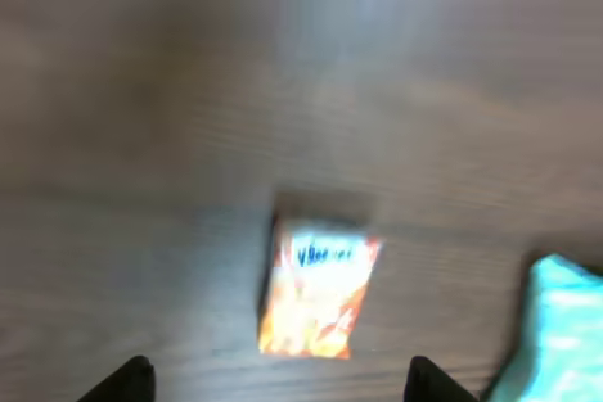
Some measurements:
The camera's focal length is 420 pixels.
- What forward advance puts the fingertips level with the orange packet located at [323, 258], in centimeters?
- Approx. 11.9 cm.
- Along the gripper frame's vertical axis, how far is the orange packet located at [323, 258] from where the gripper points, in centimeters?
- Down by 3.6 cm.
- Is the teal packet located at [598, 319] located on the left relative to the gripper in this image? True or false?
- False.
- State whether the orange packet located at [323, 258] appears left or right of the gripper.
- Right.
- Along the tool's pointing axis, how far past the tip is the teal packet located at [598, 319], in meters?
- Approx. 0.135 m.
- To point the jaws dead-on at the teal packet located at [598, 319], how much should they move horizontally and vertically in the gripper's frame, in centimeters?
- Right by 20.0 cm, down by 8.8 cm.
